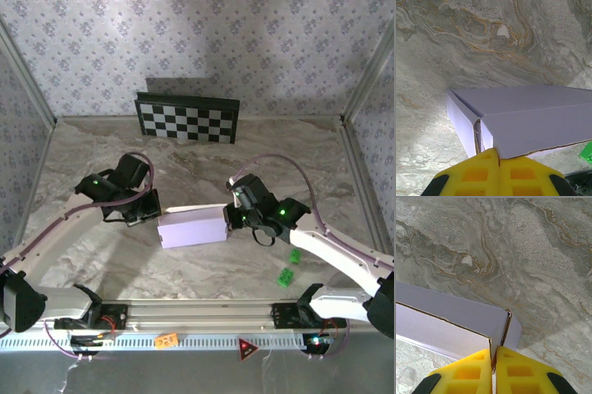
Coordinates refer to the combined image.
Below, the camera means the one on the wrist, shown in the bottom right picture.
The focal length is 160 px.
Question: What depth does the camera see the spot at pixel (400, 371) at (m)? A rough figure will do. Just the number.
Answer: 0.27

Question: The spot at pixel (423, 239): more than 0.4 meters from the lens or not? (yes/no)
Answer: No

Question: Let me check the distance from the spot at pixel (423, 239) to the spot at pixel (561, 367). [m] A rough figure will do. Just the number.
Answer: 0.32

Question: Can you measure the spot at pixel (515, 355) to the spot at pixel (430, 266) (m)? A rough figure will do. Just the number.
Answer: 0.26

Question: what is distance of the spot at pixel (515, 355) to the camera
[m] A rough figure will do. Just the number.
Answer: 0.08

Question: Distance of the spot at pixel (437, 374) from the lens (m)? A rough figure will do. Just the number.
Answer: 0.06

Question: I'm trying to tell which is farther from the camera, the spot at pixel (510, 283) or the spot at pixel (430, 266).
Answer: spot at pixel (430, 266)

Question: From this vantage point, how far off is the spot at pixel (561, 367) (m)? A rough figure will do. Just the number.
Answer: 0.21

